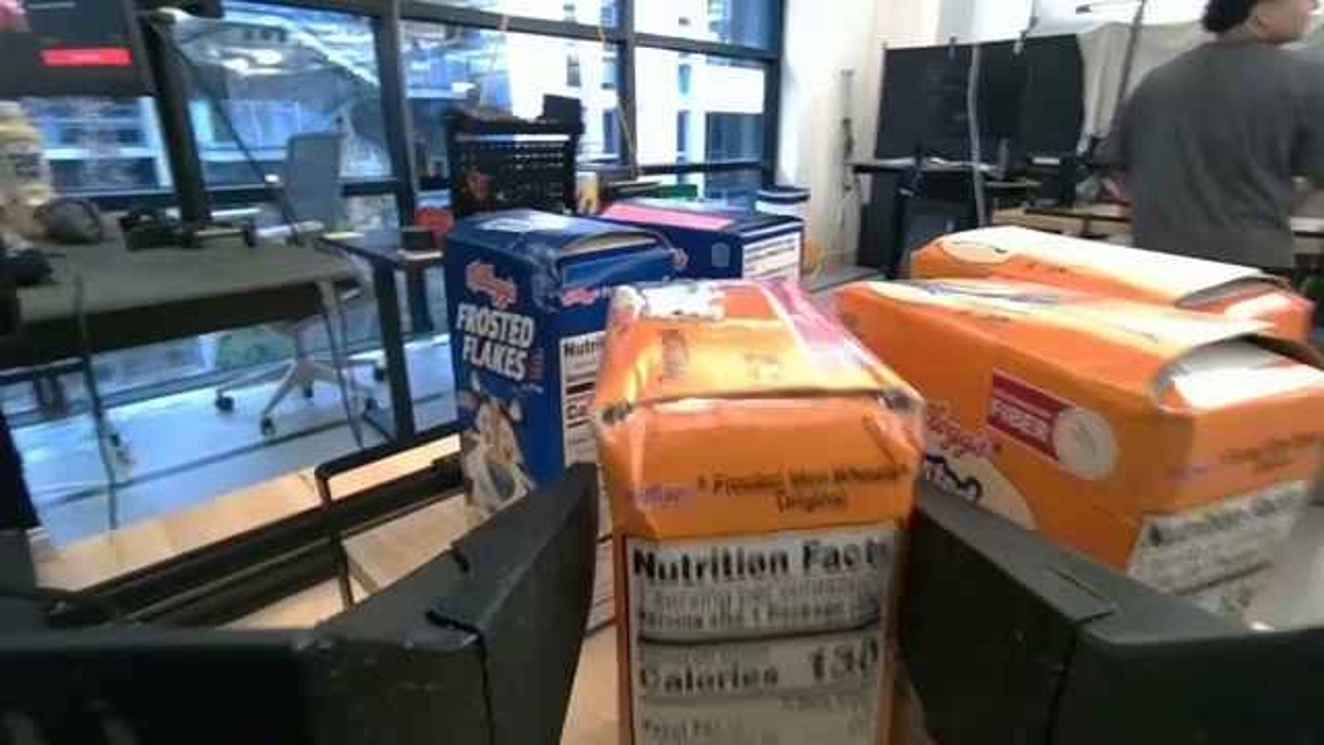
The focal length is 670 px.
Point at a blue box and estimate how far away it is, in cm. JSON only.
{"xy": [540, 265], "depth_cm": 17.4}
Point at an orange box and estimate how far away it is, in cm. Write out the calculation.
Position in the image: (756, 421)
Edges: (613, 513), (909, 513)
Span in the image = 909 - 613 = 296 px
Physical span ~ 3.5 cm
Depth = focal length * physical span / span in the image = 670 * 3.5 / 296 = 7.9 cm
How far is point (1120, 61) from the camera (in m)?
2.93
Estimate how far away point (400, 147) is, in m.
3.37
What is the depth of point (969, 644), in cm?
7.4
